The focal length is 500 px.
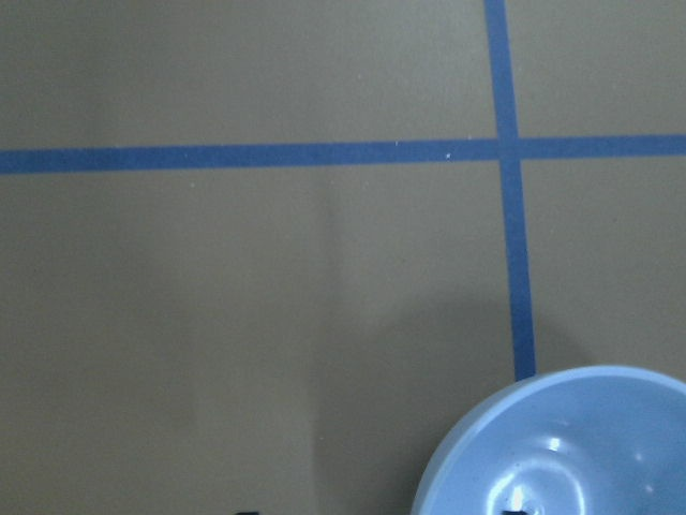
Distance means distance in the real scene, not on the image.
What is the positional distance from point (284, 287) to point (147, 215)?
0.064 m

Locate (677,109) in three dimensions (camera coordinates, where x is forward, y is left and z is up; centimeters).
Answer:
(23.5, -15.9, 7.1)

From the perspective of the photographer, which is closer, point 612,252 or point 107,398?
point 107,398

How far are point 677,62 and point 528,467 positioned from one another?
201 millimetres

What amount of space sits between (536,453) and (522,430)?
13 millimetres

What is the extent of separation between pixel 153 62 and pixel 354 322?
140mm

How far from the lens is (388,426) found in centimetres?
21.1

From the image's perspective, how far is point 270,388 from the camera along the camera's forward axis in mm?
207

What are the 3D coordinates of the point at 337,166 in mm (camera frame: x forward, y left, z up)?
(217, 3, 40)

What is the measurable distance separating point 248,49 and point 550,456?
213mm

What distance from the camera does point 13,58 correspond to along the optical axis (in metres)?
0.206

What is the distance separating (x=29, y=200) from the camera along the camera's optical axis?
0.202 meters

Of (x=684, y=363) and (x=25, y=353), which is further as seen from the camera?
(x=684, y=363)

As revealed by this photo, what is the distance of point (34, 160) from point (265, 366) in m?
0.127

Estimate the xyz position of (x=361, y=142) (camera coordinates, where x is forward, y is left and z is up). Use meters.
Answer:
(0.219, -0.008, 0.052)

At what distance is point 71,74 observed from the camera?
0.681 ft

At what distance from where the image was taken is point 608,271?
22.6 centimetres

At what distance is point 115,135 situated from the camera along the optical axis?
0.208 meters

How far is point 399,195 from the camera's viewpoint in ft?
0.717

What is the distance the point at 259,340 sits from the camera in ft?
0.683
